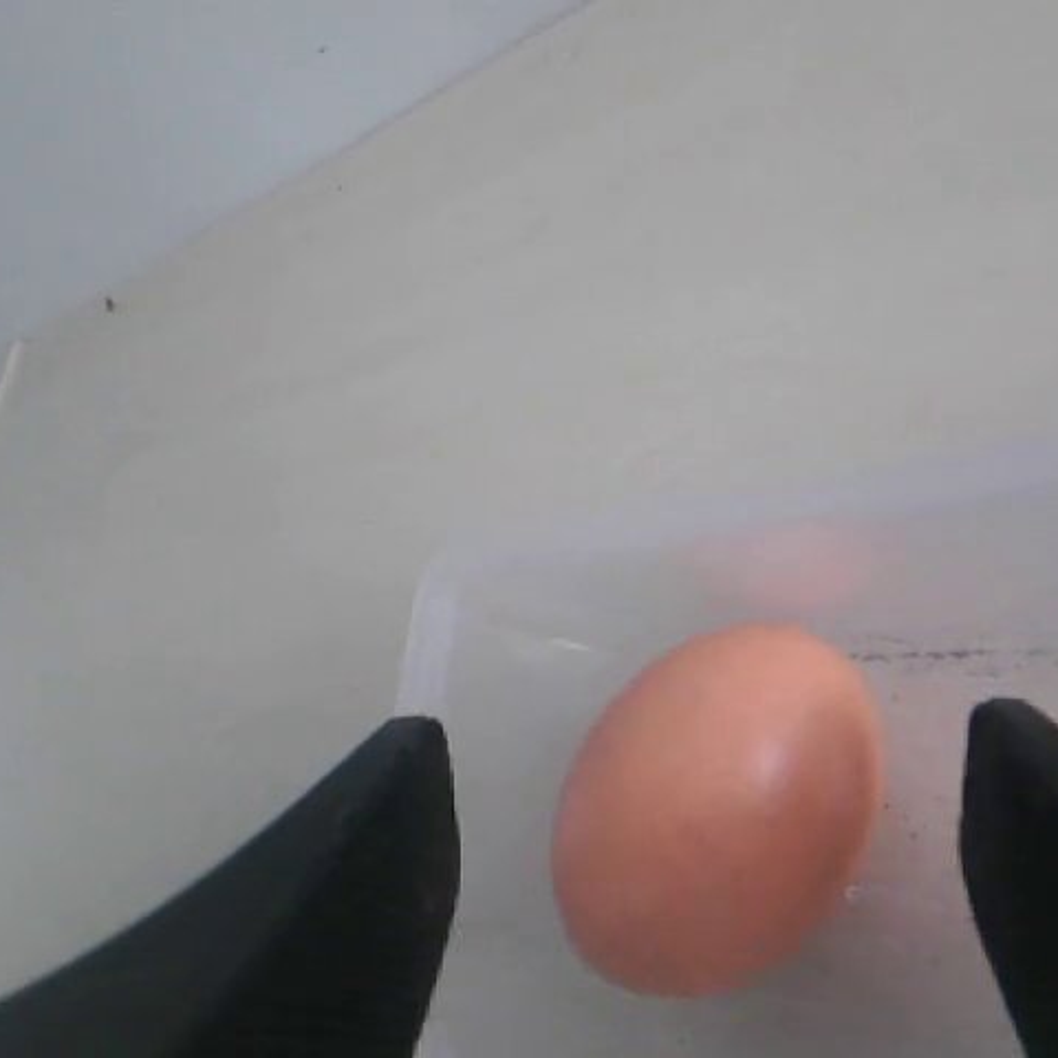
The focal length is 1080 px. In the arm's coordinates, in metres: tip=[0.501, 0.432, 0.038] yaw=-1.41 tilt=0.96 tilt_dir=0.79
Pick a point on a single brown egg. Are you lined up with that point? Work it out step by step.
Single brown egg: at (717, 805)
Spot straight below the gripper: (863, 813)
Error right in the picture ≈ -0.015 m
Error up in the picture ≈ 0.000 m
Picture right, in the arm's axes = (cos(yaw), sin(yaw)) = (cos(-1.41), sin(-1.41)) = (0.160, -0.987)
Picture up, in the arm's axes = (-sin(yaw), cos(yaw)) = (0.987, 0.160)
Move = error right · picture right + error up · picture up = -0.015 · (0.160, -0.987) + 0.000 · (0.987, 0.160) = (-0.002, 0.015) m
Goal = tip + move = (0.501, 0.432) + (-0.002, 0.015) = (0.499, 0.447) m
Length of the move = √((-0.002)² + 0.015²) = 0.015 m
Lined up (within 0.02 m)? 0.015 < 0.02, so yes
